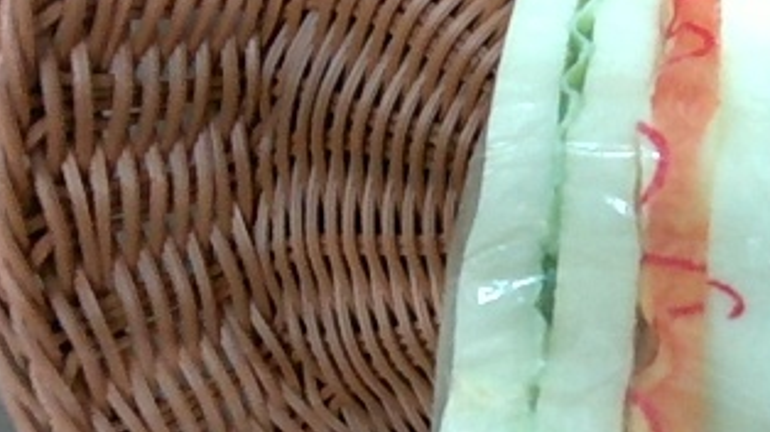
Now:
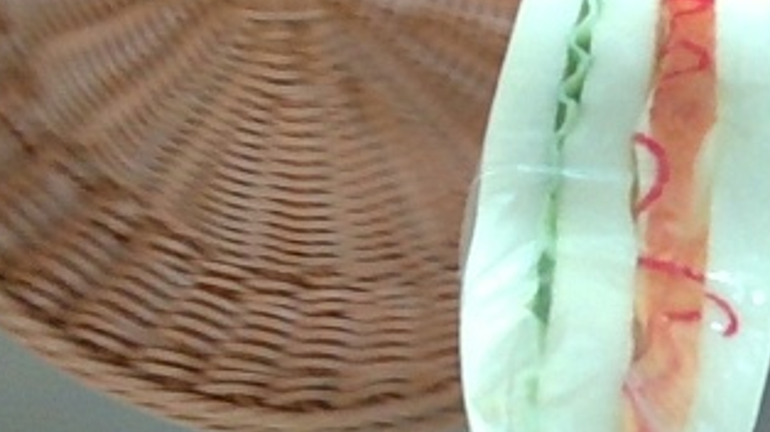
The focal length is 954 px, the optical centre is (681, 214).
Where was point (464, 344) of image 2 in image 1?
moved
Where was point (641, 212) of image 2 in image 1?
moved
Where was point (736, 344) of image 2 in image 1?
moved
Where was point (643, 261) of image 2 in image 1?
moved
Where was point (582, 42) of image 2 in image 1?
moved
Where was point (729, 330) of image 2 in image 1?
moved
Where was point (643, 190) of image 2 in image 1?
moved
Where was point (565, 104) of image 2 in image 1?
moved
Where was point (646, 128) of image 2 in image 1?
moved
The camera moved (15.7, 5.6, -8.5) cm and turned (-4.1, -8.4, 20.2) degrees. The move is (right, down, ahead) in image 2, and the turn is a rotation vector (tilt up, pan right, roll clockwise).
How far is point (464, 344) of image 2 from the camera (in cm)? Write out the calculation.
In image 1: it moved, so can't triangulate
Estimated depth ≈ 12.8 cm
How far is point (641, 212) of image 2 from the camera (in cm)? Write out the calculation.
In image 1: it moved, so can't triangulate
Estimated depth ≈ 13.2 cm
